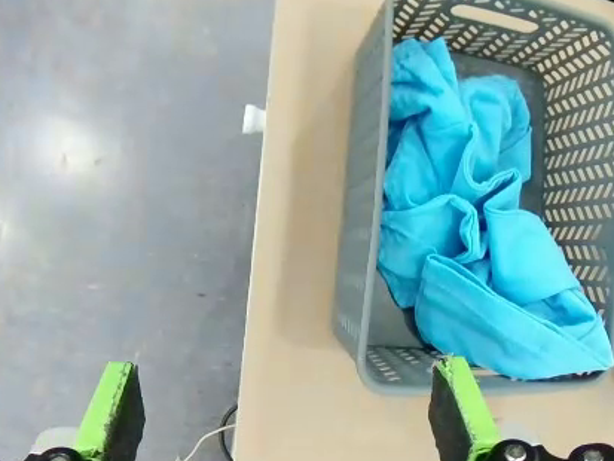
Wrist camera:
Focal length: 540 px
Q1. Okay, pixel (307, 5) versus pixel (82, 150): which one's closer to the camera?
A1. Pixel (307, 5)

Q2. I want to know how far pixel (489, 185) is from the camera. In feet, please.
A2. Around 1.3 ft

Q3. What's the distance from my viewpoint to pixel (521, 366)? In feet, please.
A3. Around 1.2 ft

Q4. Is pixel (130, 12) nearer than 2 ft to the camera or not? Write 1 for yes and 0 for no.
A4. 0

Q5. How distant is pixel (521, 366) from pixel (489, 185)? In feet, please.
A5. Around 0.5 ft

